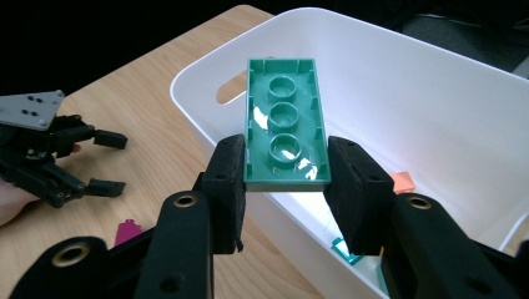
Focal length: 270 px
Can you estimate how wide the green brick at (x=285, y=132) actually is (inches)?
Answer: I'd estimate 1.3 inches.
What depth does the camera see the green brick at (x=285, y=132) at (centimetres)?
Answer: Estimated at 11.2 centimetres.
